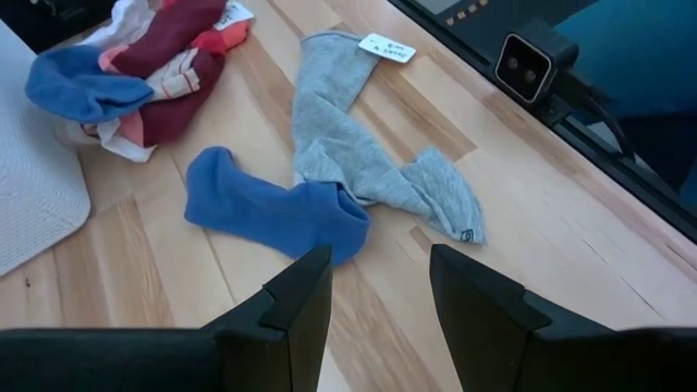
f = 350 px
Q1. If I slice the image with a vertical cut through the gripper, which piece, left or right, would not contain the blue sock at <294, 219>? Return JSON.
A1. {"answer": "right"}

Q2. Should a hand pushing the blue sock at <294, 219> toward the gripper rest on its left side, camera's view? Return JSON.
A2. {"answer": "yes"}

